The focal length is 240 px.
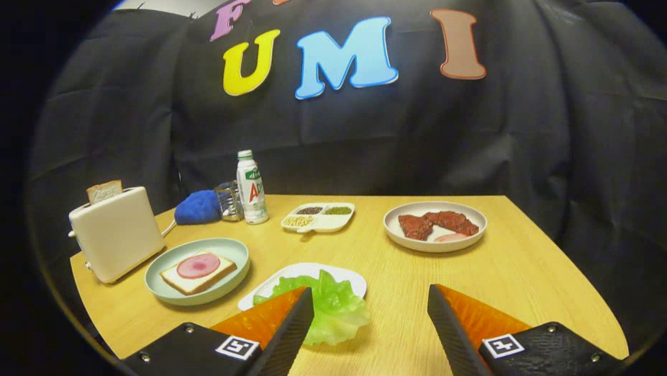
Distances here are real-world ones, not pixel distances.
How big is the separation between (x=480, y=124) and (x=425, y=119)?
0.150m

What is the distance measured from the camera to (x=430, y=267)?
28.3cm

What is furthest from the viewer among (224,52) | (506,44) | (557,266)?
(224,52)

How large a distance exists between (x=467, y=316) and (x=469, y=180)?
577 mm

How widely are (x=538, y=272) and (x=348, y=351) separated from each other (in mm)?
262

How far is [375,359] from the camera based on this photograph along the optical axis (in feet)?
0.487

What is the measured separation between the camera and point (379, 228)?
1.446 ft

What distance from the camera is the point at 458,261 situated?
28.2 centimetres

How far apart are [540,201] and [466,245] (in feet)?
1.379

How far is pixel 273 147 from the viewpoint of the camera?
0.814 m

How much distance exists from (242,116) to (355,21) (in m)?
0.567

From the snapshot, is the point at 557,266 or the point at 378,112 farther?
the point at 378,112

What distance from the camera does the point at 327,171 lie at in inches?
29.59

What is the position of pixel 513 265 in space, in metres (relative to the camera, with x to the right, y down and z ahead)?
(0.241, 0.122, 0.236)

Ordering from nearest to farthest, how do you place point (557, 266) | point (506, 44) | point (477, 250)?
point (557, 266)
point (477, 250)
point (506, 44)

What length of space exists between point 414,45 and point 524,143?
0.419 metres

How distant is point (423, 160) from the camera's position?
60.9 cm

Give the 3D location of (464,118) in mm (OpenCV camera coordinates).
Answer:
(331, -214, 520)

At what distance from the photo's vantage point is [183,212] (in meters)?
0.556

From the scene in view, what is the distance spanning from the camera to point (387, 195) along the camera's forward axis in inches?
27.03

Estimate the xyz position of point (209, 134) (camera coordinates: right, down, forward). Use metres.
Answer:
(-0.594, -0.286, 0.969)

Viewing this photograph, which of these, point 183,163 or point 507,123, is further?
point 183,163

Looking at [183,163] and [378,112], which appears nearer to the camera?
[378,112]
